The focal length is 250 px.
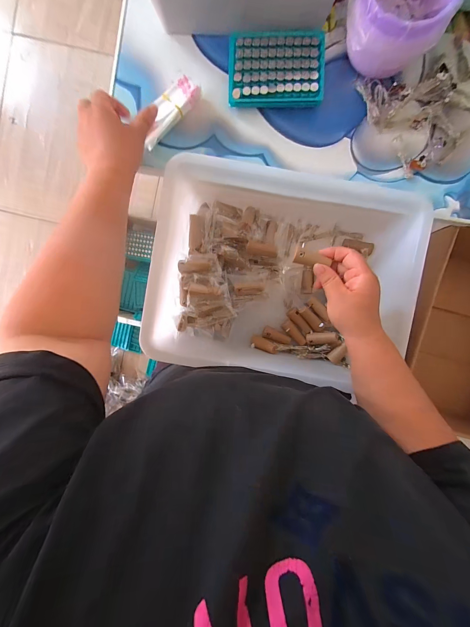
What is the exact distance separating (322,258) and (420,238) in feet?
0.493

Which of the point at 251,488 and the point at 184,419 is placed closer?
the point at 251,488

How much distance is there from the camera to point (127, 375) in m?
0.927

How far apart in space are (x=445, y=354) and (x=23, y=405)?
0.940 meters

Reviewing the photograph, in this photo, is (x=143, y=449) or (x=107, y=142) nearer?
(x=143, y=449)

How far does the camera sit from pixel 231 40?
35.4 centimetres

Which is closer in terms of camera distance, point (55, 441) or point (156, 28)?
point (55, 441)

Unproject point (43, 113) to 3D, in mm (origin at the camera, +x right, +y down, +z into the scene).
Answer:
(-674, -702, 887)

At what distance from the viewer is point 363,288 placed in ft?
0.980

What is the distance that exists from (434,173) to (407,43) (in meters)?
0.165

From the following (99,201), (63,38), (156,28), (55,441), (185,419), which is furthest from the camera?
(63,38)

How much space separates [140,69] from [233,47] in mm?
143

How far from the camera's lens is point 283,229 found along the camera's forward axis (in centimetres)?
42.7

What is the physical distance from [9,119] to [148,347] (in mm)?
1121

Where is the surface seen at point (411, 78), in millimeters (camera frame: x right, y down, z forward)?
(255, -340, 366)

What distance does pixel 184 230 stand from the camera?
407 millimetres

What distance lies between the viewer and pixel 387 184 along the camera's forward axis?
1.202 feet

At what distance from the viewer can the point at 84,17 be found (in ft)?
2.842

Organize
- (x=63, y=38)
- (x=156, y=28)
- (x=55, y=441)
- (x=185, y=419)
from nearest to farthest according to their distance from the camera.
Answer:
1. (x=55, y=441)
2. (x=185, y=419)
3. (x=156, y=28)
4. (x=63, y=38)

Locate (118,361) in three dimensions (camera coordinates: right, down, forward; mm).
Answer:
(-422, 172, 916)

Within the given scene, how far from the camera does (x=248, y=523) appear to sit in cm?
16.0

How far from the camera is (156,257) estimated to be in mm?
350

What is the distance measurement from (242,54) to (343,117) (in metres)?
0.167
